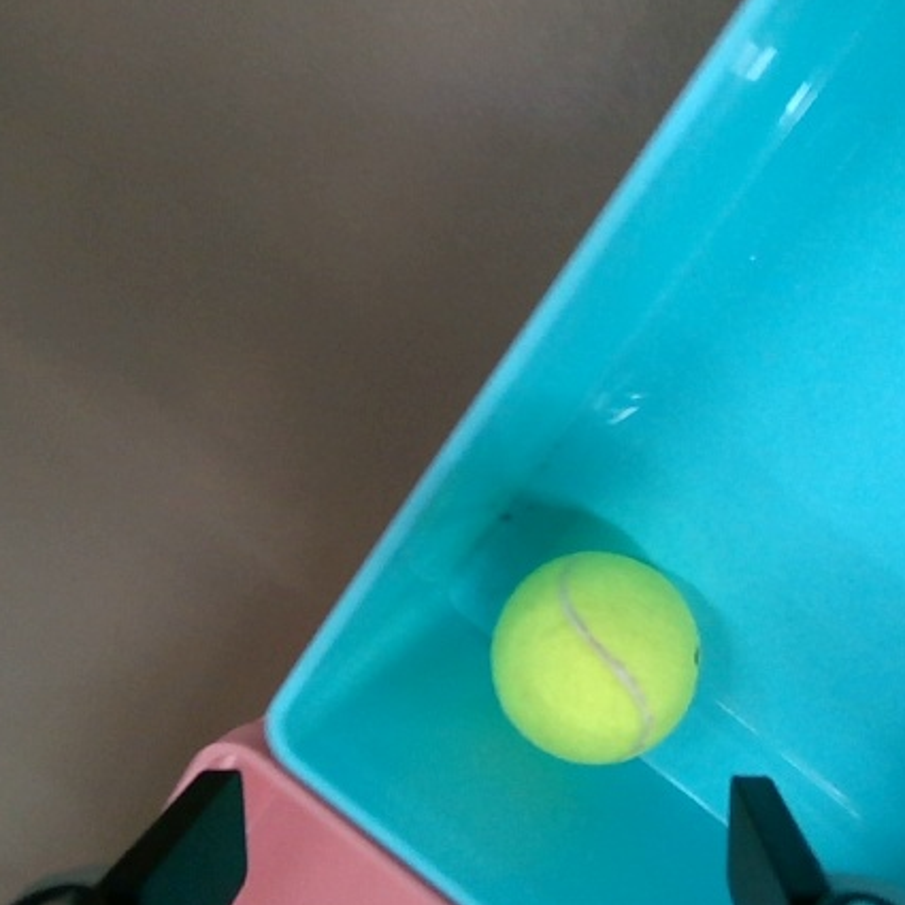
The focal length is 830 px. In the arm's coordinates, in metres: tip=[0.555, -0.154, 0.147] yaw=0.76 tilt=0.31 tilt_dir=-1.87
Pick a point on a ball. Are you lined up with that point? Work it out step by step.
Ball: at (595, 659)
Going straight down, the gripper lands at: (593, 608)
Gap right in the picture: about 0.002 m
Gap up in the picture: about -0.013 m
Picture right, in the arm's axes = (cos(yaw), sin(yaw)) = (cos(0.76), sin(0.76)) = (0.725, 0.689)
Picture up, in the arm's axes = (-sin(yaw), cos(yaw)) = (-0.689, 0.725)
Move = gap right * picture right + gap up * picture up = 0.002 * (0.725, 0.689) + (-0.013) * (-0.689, 0.725) = (0.010, -0.008) m
Target = tip + move = (0.555, -0.154) + (0.010, -0.008) = (0.565, -0.162) m
Length of the move = sqrt(0.010^2 + (-0.008)^2) = 0.013 m
Lined up (within 0.02 m)? 0.013 < 0.02, so yes
